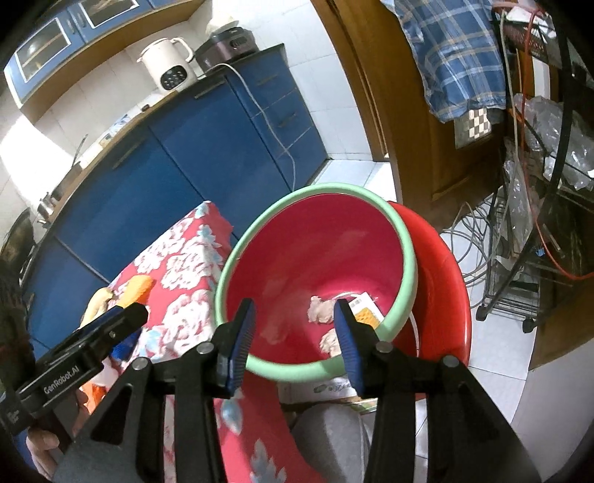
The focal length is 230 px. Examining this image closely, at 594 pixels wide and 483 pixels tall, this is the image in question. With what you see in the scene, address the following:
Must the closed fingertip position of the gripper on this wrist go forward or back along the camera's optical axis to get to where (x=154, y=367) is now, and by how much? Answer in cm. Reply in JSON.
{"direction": "back", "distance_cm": 6.5}

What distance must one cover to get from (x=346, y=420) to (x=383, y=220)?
0.284 m

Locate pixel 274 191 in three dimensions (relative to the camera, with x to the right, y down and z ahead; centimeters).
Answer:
(-9.9, -26.1, 105.3)

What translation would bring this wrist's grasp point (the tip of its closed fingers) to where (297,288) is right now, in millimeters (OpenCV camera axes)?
(4, 45, 304)

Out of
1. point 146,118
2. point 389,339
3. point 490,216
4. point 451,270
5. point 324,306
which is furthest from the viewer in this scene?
point 490,216

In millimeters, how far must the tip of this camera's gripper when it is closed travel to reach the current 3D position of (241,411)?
130

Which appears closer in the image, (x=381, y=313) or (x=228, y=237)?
(x=381, y=313)

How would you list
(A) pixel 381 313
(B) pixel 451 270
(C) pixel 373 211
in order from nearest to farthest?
1. (B) pixel 451 270
2. (C) pixel 373 211
3. (A) pixel 381 313

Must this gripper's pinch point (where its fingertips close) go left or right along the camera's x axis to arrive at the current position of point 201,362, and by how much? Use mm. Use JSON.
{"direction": "left", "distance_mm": 33}

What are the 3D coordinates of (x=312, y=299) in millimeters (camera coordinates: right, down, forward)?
(35, 109, 461)

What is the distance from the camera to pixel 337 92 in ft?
3.045

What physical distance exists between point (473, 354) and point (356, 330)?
676mm

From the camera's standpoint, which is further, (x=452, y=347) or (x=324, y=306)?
(x=324, y=306)

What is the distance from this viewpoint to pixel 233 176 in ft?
2.845

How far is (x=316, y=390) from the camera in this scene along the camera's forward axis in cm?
37.0

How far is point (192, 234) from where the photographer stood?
1.215 feet

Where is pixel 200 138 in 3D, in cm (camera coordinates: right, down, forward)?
(-34.5, -39.1, 71.3)

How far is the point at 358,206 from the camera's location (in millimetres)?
284

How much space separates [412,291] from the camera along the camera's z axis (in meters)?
0.181

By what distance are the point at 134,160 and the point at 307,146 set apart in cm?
87.0

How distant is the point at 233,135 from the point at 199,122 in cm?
16.2

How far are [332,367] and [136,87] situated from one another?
1426 mm

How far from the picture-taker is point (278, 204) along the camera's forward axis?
32.7 cm

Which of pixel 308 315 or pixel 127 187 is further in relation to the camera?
pixel 127 187

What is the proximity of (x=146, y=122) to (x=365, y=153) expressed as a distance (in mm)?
1082

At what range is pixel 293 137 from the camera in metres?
1.064

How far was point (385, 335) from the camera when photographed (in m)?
0.167
